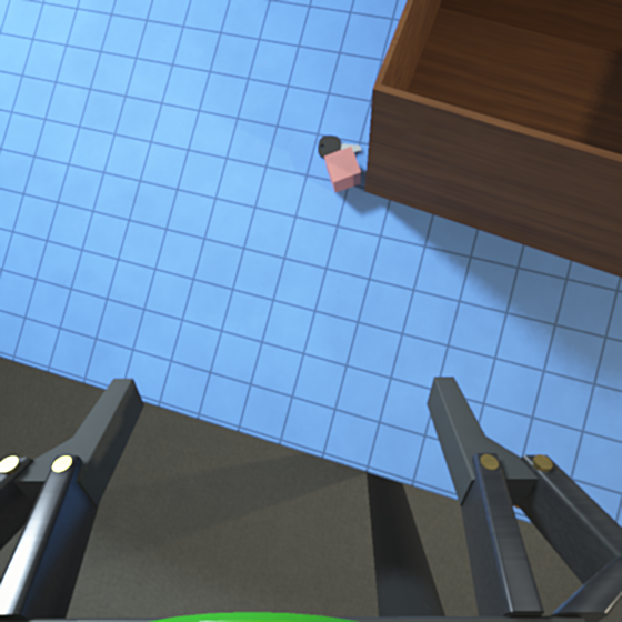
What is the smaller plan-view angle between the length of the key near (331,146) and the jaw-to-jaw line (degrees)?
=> Approx. 8 deg.
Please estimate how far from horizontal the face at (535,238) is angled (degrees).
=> Approx. 90 deg.
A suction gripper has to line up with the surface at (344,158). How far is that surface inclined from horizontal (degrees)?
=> Approx. 0 deg.
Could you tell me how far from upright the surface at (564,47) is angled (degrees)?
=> Approx. 90 deg.
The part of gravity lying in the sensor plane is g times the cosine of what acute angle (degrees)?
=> Approx. 83 deg.
